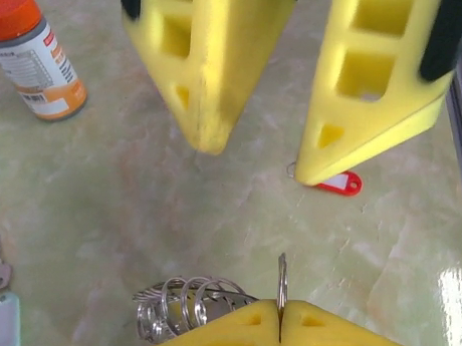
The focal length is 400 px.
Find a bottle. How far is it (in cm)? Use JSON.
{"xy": [5, 16], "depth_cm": 30.0}
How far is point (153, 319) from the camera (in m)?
0.244
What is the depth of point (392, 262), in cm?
26.8
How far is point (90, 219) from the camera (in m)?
0.307
